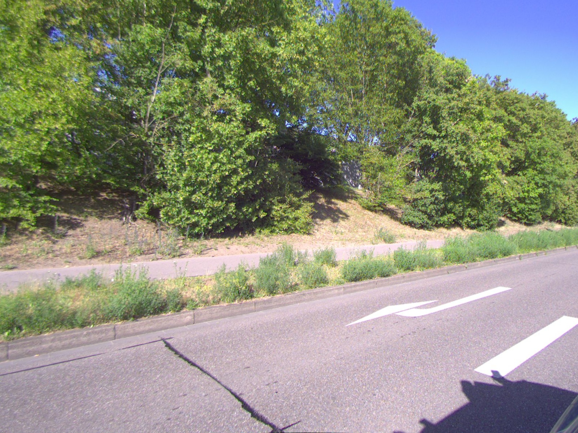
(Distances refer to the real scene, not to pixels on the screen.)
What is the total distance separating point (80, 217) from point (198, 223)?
3.08 metres

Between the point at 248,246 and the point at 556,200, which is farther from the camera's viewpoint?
the point at 556,200

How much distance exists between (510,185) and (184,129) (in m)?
20.0

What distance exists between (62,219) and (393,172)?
1722 cm

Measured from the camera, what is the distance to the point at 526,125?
1014 inches

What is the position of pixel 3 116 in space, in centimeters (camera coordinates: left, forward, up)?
(625, 818, 212)

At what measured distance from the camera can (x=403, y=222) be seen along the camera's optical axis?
17971mm

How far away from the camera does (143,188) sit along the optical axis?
430 inches

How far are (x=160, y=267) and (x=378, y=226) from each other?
10971mm

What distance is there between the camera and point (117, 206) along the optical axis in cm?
1108

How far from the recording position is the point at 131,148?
34.1ft

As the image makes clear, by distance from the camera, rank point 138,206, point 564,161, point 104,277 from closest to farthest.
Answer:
point 104,277 → point 138,206 → point 564,161

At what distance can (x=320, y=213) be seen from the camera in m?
15.6

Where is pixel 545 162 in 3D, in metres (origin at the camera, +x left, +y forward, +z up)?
(-18.80, 25.30, 3.82)

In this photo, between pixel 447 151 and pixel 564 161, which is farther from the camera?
pixel 564 161

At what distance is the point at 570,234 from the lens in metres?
16.6

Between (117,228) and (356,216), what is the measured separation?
10270 millimetres

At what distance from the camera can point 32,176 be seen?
1010 cm

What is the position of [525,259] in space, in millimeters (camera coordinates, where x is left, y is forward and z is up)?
(-8289, 12177, -1452)

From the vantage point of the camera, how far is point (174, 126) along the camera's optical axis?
34.8 feet

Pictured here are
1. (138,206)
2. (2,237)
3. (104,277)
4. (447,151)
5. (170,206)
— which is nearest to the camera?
(104,277)

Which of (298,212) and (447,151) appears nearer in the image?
(298,212)

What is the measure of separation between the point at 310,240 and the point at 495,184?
13630mm
